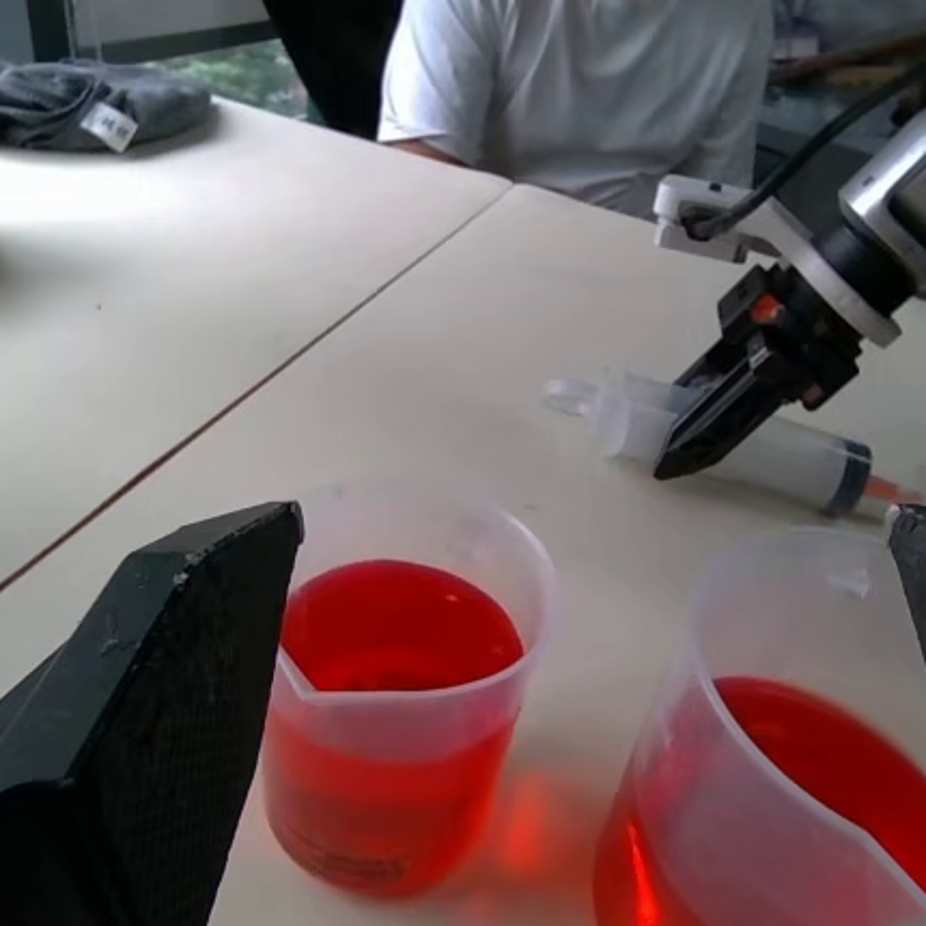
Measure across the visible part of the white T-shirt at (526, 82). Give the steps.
True size: about 46.3 cm
Edge pixels: (384, 82), (763, 82)
Size in pixels = 763 - 384 = 379 px
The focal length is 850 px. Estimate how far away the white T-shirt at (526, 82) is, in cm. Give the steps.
Depth = focal length * true size / size in pixels = 850 * 46.3 / 379 = 103.8 cm
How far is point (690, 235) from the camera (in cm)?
38.7
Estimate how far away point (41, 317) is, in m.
0.433
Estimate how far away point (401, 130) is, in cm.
99.8
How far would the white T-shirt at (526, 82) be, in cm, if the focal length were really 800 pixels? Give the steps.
Depth = focal length * true size / size in pixels = 800 * 46.3 / 379 = 97.7 cm
